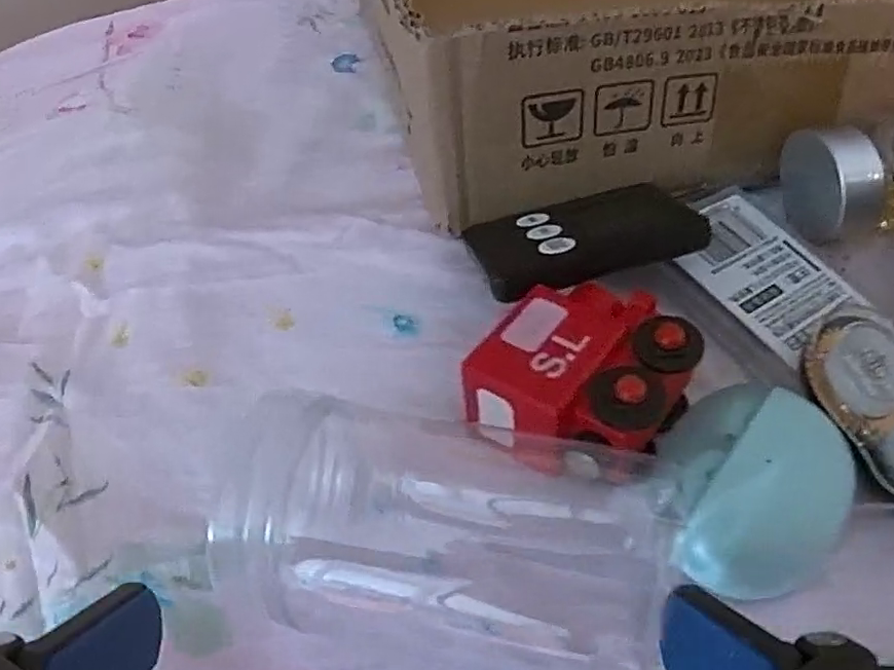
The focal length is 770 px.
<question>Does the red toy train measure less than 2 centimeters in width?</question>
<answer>nope</answer>
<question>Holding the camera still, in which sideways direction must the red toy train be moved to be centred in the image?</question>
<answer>left</answer>
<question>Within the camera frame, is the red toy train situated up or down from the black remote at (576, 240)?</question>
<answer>down</answer>
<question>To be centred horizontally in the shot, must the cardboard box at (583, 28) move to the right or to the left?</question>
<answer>left</answer>
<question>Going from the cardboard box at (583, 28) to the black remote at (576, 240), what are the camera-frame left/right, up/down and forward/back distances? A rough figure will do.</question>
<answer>0 centimeters to the left, 6 centimeters down and 2 centimeters forward</answer>
